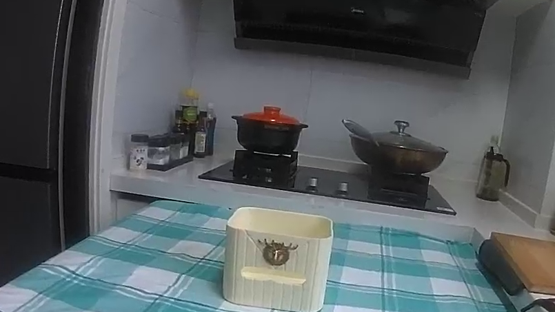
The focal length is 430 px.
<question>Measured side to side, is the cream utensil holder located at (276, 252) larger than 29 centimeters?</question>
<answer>nope</answer>
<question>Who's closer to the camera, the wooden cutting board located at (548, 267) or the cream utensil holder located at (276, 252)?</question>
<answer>the cream utensil holder</answer>
